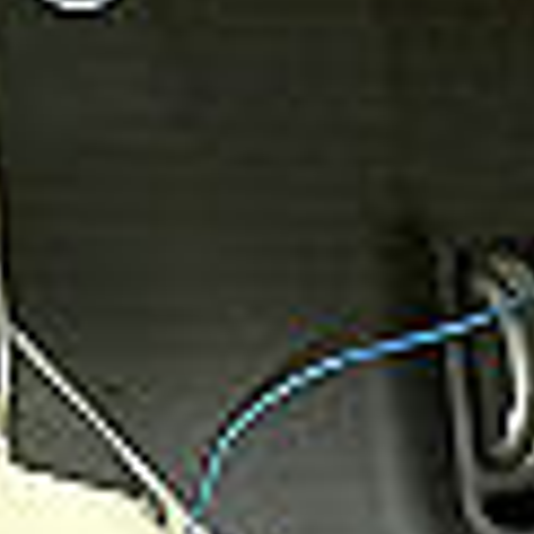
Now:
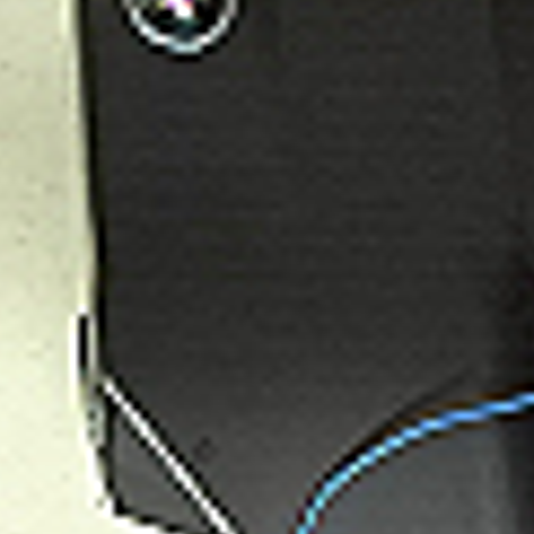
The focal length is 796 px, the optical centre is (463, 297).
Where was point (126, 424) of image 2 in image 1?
[39, 374]
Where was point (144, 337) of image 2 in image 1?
[50, 288]
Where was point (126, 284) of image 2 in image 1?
[31, 237]
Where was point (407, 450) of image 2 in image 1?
[307, 388]
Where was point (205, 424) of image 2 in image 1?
[116, 372]
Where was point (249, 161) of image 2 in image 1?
[147, 120]
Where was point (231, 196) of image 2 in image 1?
[131, 153]
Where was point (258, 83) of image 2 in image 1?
[152, 44]
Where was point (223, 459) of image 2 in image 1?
[134, 404]
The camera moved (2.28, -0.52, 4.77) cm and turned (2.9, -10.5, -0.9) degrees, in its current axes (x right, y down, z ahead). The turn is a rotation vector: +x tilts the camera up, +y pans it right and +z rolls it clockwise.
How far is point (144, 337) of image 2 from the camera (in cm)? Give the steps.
In image 1: (50, 288)
Lens distortion: small
With the camera's turn undone = (50, 288) rotated by (-2.9, 10.5, 0.9) degrees = (221, 323)
Shift in x = 221 - 144 = 77 px
Pixels from centre = 221 - 463 = -242 px
Depth = (focal length * move right - pixels from centre * move ahead) / shift = (796 * 2.28 - (-242) * 4.77) / 77 = (1814.88 - (-1154.34)) / 77 = 2969.22 / 77 = 38.6 cm
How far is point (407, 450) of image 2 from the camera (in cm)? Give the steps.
In image 1: (307, 388)
Lens distortion: small
With the camera's turn undone = (307, 388) rotated by (-2.9, 10.5, 0.9) degrees = (453, 426)
Shift in x = 453 - 407 = 46 px
Pixels from centre = 453 - 463 = -10 px
Depth = (focal length * move right - pixels from centre * move ahead) / shift = (796 * 2.28 - (-10) * 4.77) / 46 = (1814.88 - (-47.7)) / 46 = 1862.58 / 46 = 40.5 cm
